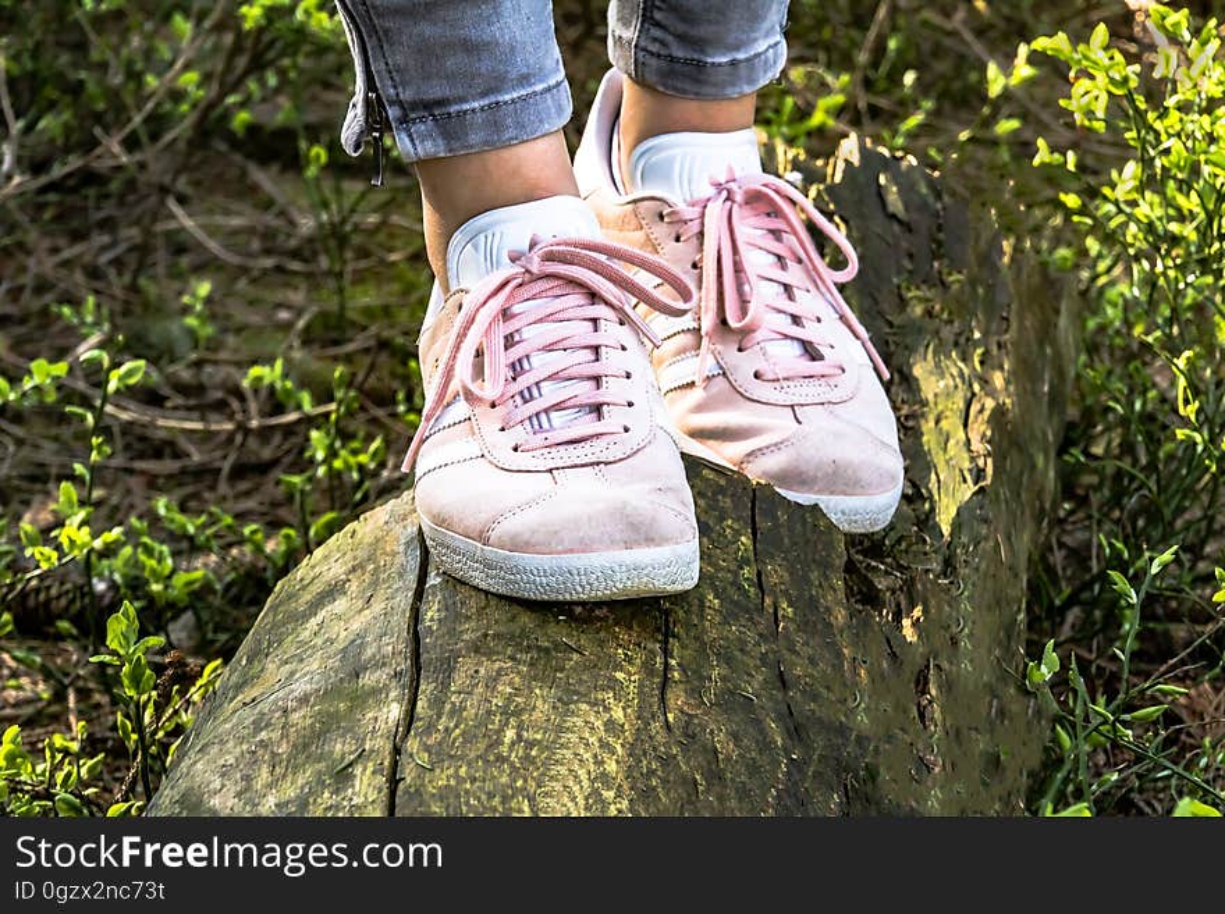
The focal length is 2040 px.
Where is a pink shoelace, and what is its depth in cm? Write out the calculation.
Position in the image: (571, 335)
Endpoints: (404, 458), (657, 258)
Size in pixels = sqrt((657 - 404)^2 + (458 - 258)^2) = 323 px
Real size ≈ 12.1 cm
Depth = focal length * real size / size in pixels = 2040 * 12.1 / 323 = 76.4 cm
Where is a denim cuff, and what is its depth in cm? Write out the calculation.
Position in the image: (480, 123)
Endpoints: (396, 138), (572, 107)
Size in pixels = sqrt((572 - 396)^2 + (138 - 107)^2) = 179 px
Real size ≈ 6.6 cm
Depth = focal length * real size / size in pixels = 2040 * 6.6 / 179 = 75.2 cm
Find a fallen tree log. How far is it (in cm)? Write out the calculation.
Position in the image: (714, 654)
Endpoints: (164, 814), (1055, 445)
Size in pixels = sqrt((1055 - 164)^2 + (814 - 445)^2) = 964 px
Real size ≈ 34.1 cm
Depth = focal length * real size / size in pixels = 2040 * 34.1 / 964 = 72.2 cm
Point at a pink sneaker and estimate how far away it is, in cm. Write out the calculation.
Position in the image: (751, 317)
Endpoints: (613, 71), (872, 526)
Size in pixels = sqrt((872 - 613)^2 + (526 - 71)^2) = 524 px
Real size ≈ 21.3 cm
Depth = focal length * real size / size in pixels = 2040 * 21.3 / 524 = 82.9 cm
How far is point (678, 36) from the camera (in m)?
0.831
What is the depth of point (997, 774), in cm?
74.2
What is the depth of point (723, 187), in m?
0.846
